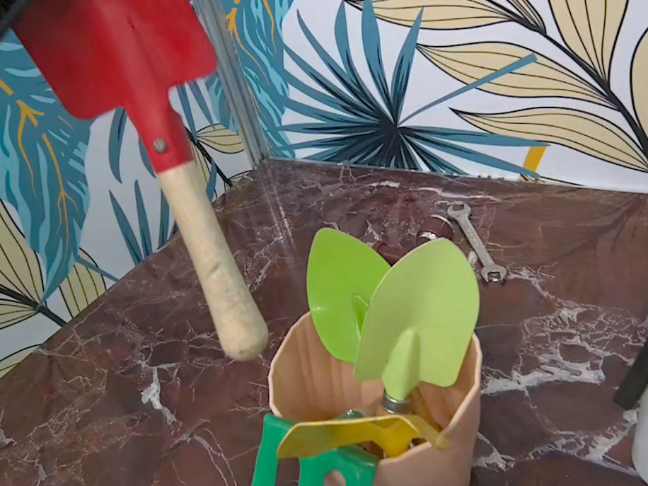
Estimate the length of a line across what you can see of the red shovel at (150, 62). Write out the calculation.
Physical size ≈ 6.6 cm
Endpoints: (73, 114), (201, 29)
Apparent size = √((201 − 73)² + (114 − 29)²) = 154 px
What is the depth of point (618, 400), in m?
0.25
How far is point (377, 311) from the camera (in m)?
0.29
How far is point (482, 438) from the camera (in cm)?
38.1
